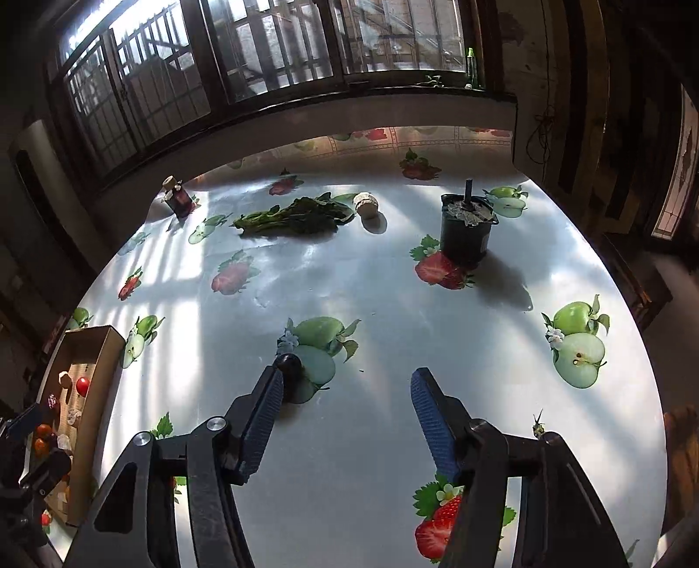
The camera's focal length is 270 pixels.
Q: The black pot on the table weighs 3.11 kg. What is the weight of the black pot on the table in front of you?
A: 3.11 kg
Q: Range to the small jar at (177, 198)?
A: 51.8 cm.
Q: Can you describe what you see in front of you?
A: I see my gripper over a table with a fruit-patterned white covering, holding leafy greens, a black pot and a box of small items, with windows behind it.
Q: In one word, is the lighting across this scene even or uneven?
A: Uneven
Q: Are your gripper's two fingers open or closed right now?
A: The two fingers are open, with a wide gap between them.
